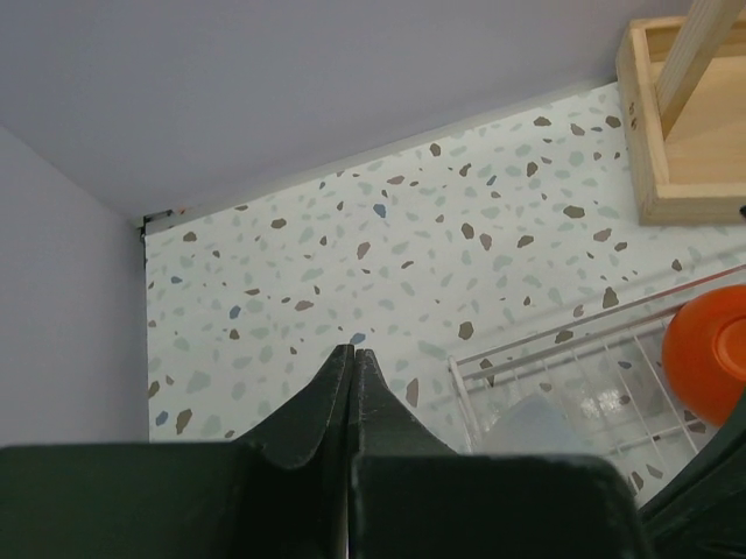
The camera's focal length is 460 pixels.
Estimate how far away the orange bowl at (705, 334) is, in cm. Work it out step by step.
True size: about 9.1 cm
Edge pixels: (704, 295), (704, 419)
Size in the image = 419 - 295 = 124 px
Distance from the camera = focal length * true size / size in the image = 460 * 9.1 / 124 = 33.8 cm
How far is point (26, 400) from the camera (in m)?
0.382
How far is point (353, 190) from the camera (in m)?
0.543
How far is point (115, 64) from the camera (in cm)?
41.6
